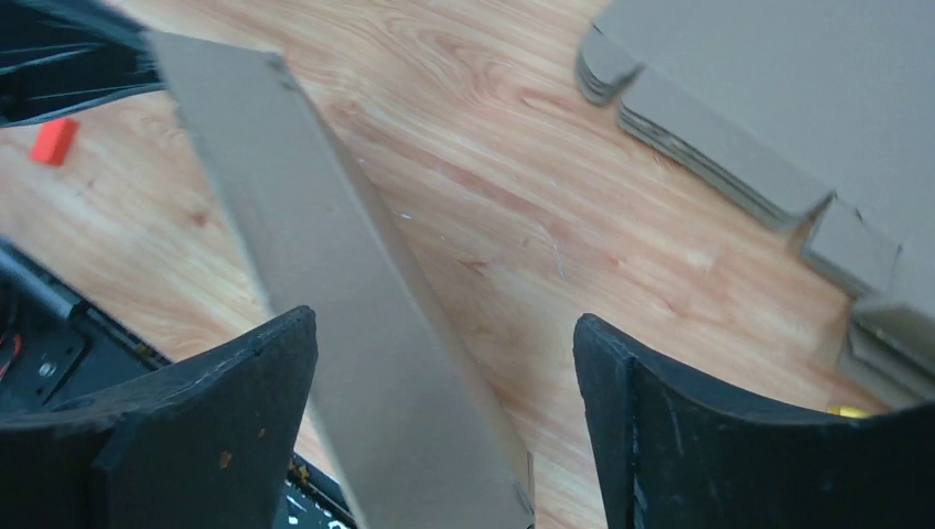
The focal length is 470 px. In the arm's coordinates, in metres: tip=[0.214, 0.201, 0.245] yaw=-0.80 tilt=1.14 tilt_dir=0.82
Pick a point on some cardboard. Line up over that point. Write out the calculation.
Cardboard: pixel (430, 456)
Spot straight below the gripper: (493, 359)
Gap right in the image ≈ -0.011 m
Gap up in the image ≈ -0.045 m
Image right, in the arm's axes = (cos(yaw), sin(yaw)) = (cos(-0.80), sin(-0.80)) = (0.697, -0.717)
Image up, in the arm's axes = (-sin(yaw), cos(yaw)) = (0.717, 0.697)
Move = gap right · image right + gap up · image up = -0.011 · (0.697, -0.717) + (-0.045) · (0.717, 0.697) = (-0.040, -0.023) m
New position = tip + move = (0.214, 0.201) + (-0.040, -0.023) = (0.174, 0.178) m
Length of the move = √((-0.040)² + (-0.023)²) = 0.046 m
Lined up already (within 0.02 m)? 0.046 ≥ 0.02, so no
